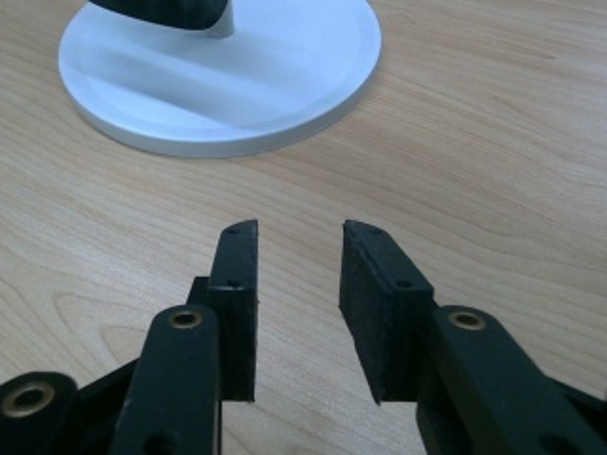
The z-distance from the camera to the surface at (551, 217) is 21 cm.
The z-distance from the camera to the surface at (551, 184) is 22 cm.
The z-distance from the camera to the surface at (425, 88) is 26 cm.
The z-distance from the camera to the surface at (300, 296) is 18 cm.
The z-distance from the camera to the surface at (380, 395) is 8 cm.
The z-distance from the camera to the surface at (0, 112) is 23 cm.
